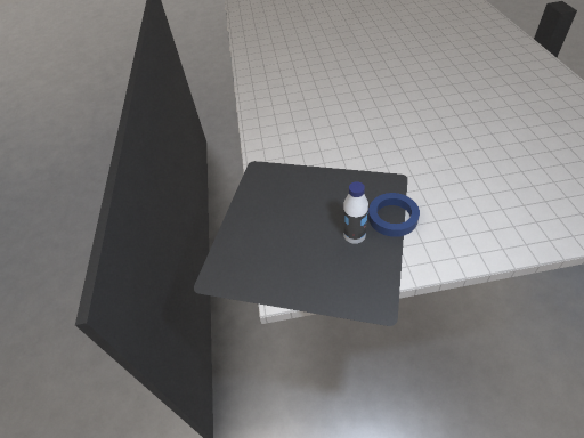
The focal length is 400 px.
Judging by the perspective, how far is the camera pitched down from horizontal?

49°.

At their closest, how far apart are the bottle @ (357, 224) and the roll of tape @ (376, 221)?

2.1 cm.

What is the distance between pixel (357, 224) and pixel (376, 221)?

7.4 cm.

